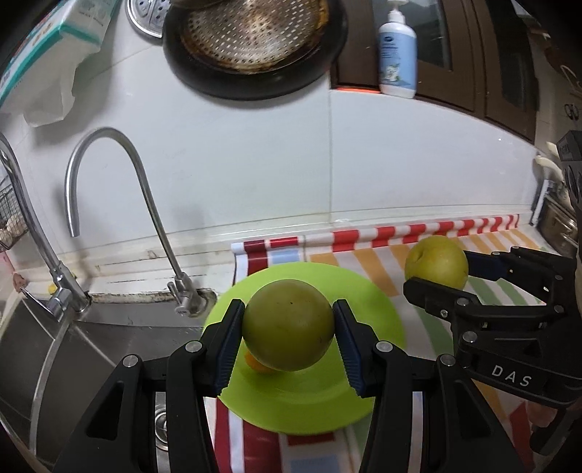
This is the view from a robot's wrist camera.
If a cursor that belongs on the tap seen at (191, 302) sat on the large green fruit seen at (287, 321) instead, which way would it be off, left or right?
right
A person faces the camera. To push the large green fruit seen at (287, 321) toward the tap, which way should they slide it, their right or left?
right
